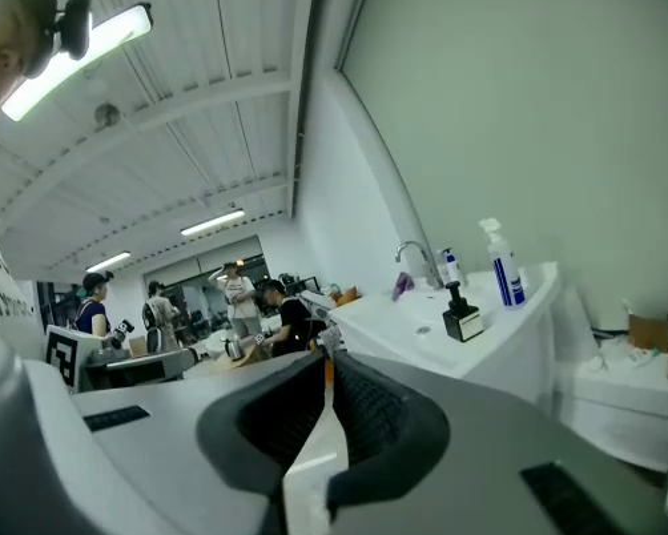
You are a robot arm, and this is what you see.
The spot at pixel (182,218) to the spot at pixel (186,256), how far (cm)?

110.5 cm

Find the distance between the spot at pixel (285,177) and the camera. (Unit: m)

3.178 m

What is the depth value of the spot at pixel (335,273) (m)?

2.908 m

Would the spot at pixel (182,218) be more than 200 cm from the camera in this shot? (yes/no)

yes

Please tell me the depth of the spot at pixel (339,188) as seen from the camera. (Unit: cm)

171.9 cm

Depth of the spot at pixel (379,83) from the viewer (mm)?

946 mm

